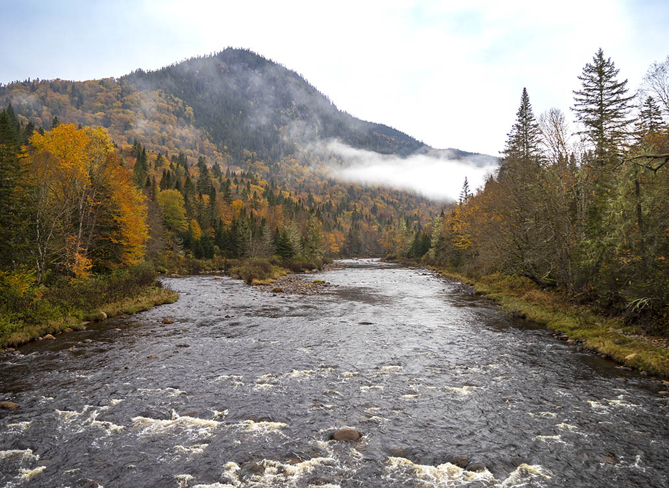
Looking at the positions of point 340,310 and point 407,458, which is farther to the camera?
point 340,310

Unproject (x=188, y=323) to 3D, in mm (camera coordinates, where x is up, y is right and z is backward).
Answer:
(-5136, -9374, -22391)

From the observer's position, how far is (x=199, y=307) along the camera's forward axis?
28219 mm

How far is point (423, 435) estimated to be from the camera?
9219 mm

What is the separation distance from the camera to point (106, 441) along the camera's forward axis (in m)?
8.64

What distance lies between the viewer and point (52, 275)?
23.9 metres

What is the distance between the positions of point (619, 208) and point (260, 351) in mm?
19663

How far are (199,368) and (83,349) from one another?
21.1ft

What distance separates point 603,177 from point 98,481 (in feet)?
93.5

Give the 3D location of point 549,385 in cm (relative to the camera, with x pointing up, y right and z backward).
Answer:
(-509, 777, -1257)

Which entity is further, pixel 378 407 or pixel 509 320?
pixel 509 320

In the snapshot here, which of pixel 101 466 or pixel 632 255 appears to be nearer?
pixel 101 466

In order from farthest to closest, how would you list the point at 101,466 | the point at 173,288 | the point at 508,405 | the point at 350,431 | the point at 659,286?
the point at 173,288, the point at 659,286, the point at 508,405, the point at 350,431, the point at 101,466

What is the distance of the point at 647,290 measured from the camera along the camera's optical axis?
1582 cm

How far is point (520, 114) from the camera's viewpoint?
47.6 m

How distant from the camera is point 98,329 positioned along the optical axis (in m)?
19.7

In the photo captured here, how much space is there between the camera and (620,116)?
106 ft

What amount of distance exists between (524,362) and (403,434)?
28.3 feet

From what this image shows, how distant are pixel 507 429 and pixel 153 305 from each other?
87.6 feet

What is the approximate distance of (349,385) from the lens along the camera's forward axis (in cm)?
1261

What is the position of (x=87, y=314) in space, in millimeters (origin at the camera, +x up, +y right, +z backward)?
(-4277, -15068, -21234)

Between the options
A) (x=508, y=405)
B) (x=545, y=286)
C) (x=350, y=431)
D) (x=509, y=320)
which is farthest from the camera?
(x=545, y=286)

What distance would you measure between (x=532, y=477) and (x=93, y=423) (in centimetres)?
1103
